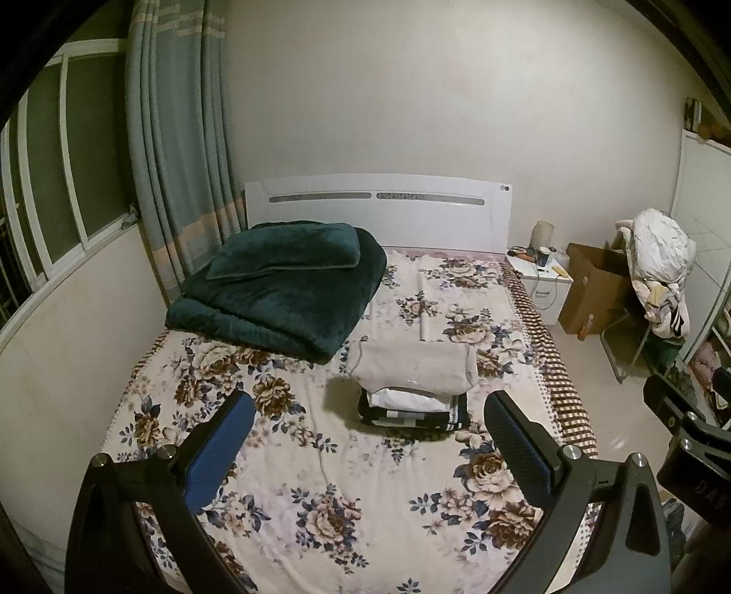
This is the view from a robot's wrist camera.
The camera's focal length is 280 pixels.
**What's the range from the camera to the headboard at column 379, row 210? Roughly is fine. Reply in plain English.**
About 1.8 m.

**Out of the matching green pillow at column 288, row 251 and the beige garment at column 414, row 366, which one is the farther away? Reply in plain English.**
It's the matching green pillow.

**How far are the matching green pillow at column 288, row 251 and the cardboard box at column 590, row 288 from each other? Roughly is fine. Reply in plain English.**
About 1.9 m, straight-line.

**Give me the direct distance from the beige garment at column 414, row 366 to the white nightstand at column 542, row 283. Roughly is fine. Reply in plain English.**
About 1.4 m.

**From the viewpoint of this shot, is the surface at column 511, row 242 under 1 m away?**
no

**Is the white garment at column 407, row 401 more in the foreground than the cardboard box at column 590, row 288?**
yes

